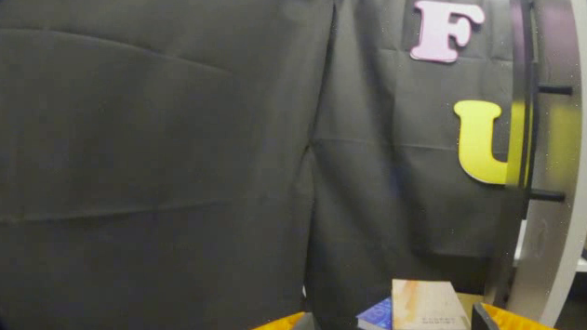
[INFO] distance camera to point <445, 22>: 0.977 meters
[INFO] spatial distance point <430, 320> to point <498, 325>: 0.667 meters
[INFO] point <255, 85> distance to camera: 0.886 meters
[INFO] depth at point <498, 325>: 0.093 meters
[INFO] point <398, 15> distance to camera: 1.054 meters
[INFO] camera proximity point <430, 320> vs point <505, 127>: point <430, 320>
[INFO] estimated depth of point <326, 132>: 1.121 meters
